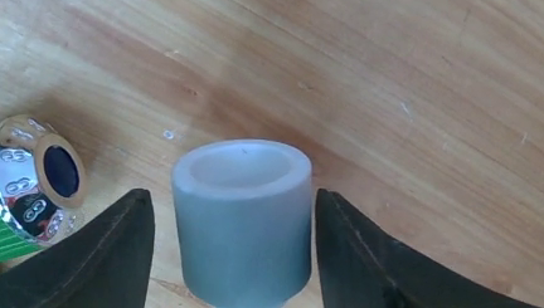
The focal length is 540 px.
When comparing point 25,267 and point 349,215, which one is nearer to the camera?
point 25,267

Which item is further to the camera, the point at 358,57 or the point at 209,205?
the point at 358,57

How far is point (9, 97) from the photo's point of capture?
160 mm

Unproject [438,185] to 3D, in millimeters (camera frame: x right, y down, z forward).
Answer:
(55, 10, 185)

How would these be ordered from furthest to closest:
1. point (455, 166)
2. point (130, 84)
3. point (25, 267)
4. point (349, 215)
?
point (455, 166) > point (130, 84) > point (349, 215) > point (25, 267)

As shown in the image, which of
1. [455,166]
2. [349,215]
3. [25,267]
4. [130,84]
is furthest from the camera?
[455,166]

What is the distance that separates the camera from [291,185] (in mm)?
120

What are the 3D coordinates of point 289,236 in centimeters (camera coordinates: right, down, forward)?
(0.4, 1.9, 12.3)

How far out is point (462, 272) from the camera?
0.200m

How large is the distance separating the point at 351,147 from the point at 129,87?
0.073 m

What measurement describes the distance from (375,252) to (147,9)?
9.8cm

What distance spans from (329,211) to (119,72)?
0.080 metres

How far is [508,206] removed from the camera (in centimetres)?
19.1

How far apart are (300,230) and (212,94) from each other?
59 millimetres

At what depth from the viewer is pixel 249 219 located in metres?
0.117

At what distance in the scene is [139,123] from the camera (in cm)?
16.7

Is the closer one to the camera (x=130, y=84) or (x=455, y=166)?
(x=130, y=84)

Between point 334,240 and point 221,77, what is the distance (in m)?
0.071

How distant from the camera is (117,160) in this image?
171mm

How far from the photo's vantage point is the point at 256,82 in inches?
6.49

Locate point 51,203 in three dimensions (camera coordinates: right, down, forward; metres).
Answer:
(-0.059, 0.013, 0.141)

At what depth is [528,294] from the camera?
8.16 inches

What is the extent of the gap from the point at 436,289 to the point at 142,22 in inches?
4.44
